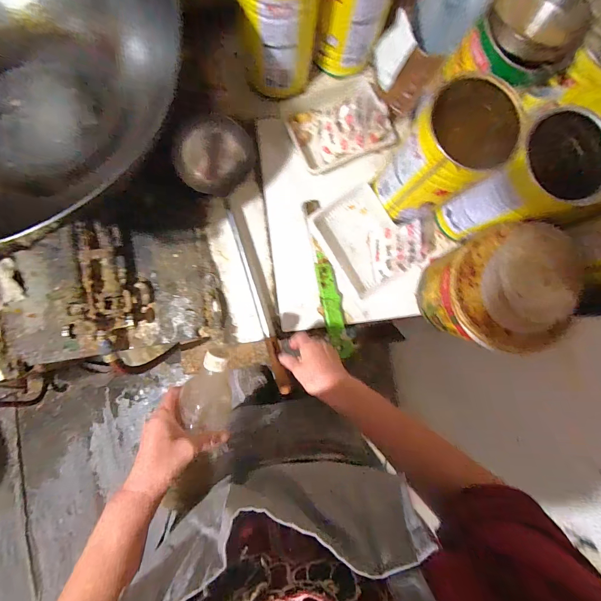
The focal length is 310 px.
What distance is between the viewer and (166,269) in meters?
0.566

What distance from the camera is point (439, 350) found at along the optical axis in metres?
0.761

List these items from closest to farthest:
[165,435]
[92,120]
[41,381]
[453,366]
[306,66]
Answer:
[165,435] → [92,120] → [306,66] → [453,366] → [41,381]

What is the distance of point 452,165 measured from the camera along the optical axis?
1.265 ft

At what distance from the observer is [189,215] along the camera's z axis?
24.62 inches

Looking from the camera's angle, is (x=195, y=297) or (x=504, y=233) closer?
(x=504, y=233)

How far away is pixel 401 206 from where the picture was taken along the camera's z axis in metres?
0.531

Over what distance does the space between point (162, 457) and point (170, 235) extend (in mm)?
378

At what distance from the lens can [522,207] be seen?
1.420ft

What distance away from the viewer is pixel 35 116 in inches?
17.99

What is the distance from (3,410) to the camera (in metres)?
1.089

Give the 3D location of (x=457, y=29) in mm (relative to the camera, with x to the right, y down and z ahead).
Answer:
(237, -409, 466)

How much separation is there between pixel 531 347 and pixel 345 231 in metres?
0.355

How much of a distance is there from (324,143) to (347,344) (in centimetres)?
37.7

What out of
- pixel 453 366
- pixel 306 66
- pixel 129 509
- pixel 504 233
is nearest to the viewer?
pixel 129 509

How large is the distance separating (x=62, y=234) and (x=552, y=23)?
0.789 m

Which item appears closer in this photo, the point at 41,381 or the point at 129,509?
the point at 129,509

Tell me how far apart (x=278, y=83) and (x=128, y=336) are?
53.5cm

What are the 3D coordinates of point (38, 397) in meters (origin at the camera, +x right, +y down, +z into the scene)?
(-0.925, 0.344, 1.092)

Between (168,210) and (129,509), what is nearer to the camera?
(129,509)

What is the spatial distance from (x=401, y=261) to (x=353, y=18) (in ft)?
1.306

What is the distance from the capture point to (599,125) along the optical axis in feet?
1.286

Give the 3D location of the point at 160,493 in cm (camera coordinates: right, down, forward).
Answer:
(-15.2, 20.9, 33.5)
